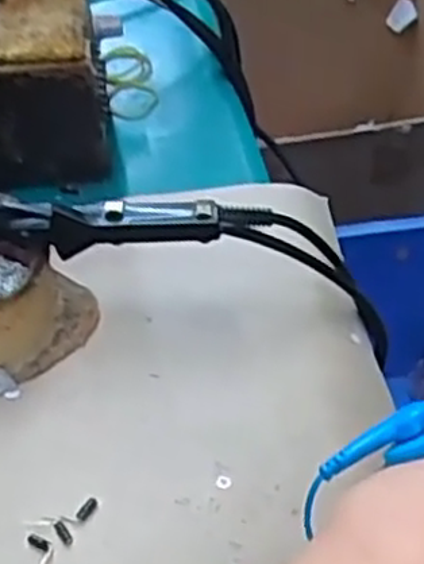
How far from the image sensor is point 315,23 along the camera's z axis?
5.073ft

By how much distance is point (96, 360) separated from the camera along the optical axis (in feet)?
1.35

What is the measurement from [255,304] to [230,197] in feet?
0.29

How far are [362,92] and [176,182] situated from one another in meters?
1.20

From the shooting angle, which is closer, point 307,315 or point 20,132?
point 307,315

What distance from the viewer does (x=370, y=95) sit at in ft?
5.45

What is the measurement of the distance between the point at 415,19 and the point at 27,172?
1.19m

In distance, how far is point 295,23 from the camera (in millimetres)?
1543

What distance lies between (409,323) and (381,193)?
185 mm

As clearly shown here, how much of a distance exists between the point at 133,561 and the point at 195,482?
0.04 meters

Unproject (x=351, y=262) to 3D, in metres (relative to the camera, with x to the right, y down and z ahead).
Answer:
(0.181, -0.025, 1.181)

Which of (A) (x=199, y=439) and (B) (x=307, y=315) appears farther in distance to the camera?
(B) (x=307, y=315)

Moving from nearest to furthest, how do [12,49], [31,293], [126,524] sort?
[126,524] < [31,293] < [12,49]

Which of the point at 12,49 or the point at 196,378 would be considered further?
the point at 12,49

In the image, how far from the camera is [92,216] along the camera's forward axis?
1.302 ft

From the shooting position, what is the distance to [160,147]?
0.53 m

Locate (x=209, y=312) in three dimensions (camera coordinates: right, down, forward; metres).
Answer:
(0.000, 0.014, 0.423)

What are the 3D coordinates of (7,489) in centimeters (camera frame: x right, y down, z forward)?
(-7.9, 8.1, 36.2)

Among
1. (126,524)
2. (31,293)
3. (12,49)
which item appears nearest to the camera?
(126,524)

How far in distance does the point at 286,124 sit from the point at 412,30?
28.3 centimetres

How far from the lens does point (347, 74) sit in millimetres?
1629

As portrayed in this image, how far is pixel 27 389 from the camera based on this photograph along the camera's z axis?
400mm

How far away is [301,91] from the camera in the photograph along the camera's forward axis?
5.417ft
